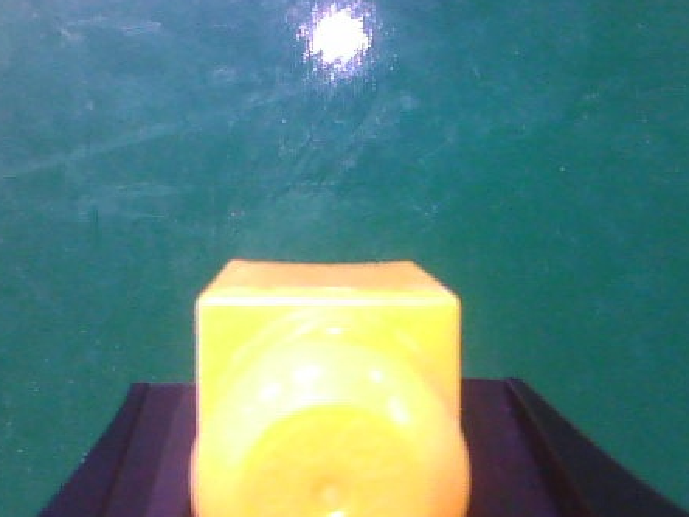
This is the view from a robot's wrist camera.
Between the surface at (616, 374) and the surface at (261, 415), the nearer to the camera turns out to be the surface at (261, 415).
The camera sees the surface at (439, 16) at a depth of 241 mm.
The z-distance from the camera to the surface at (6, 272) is 228 mm.
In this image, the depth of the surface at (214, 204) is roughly 234 mm.
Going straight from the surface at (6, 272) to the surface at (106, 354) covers 39 mm.
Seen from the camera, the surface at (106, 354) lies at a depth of 229 mm.
